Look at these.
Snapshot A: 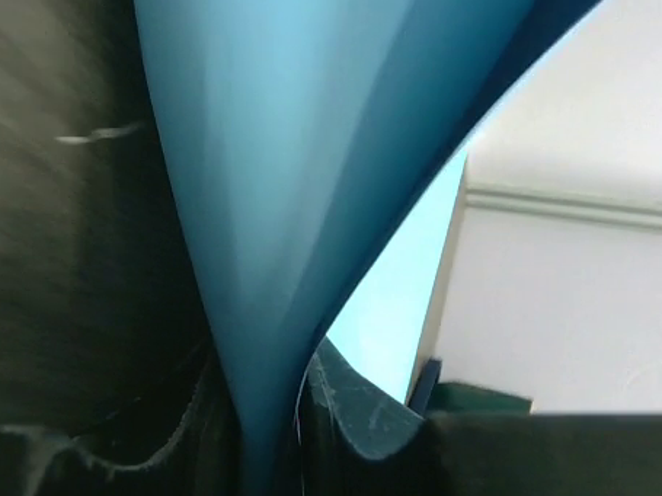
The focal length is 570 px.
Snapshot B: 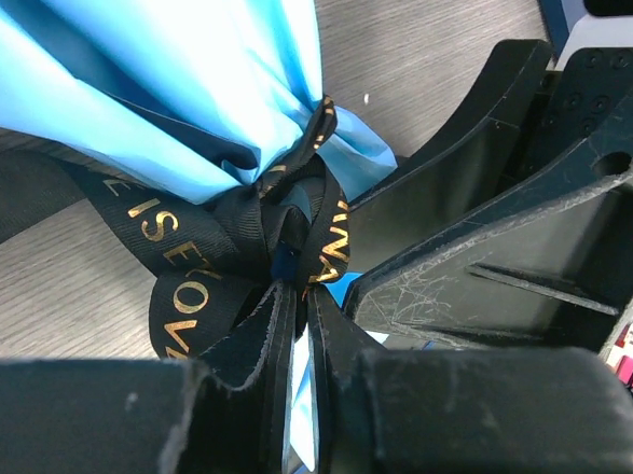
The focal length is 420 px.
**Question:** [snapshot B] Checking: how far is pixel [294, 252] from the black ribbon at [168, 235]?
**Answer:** About 4.0 centimetres.

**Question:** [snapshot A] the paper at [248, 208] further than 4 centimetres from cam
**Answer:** yep

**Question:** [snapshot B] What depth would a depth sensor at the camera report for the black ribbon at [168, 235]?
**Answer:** The depth is 12.7 centimetres.

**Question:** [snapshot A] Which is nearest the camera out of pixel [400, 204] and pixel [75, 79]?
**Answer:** The closer one is pixel [75, 79].

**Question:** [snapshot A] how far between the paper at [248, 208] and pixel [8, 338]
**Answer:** They're about 4.6 centimetres apart.

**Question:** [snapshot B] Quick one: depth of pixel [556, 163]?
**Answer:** Estimated at 12.1 centimetres.

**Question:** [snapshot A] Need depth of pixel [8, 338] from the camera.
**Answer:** Roughly 8.4 centimetres.

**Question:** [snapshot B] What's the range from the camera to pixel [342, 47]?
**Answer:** The camera is 20.1 centimetres from pixel [342, 47].

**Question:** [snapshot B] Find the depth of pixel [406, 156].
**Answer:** Roughly 26.7 centimetres.

